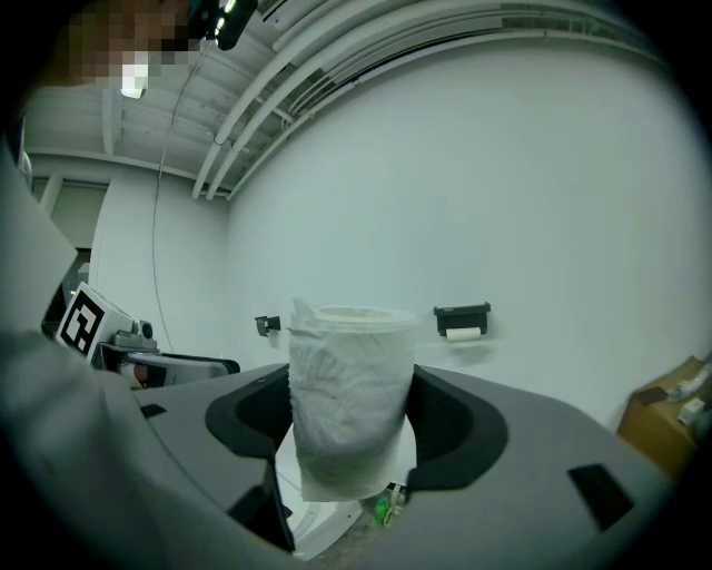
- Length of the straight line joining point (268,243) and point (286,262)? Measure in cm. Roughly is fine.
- 32 cm
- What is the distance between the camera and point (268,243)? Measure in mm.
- 1254 mm
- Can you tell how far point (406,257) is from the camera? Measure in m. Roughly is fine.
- 0.67 m
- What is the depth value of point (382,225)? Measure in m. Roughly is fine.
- 0.73 m
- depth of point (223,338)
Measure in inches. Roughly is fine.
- 66 in
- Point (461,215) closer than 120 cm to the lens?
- yes
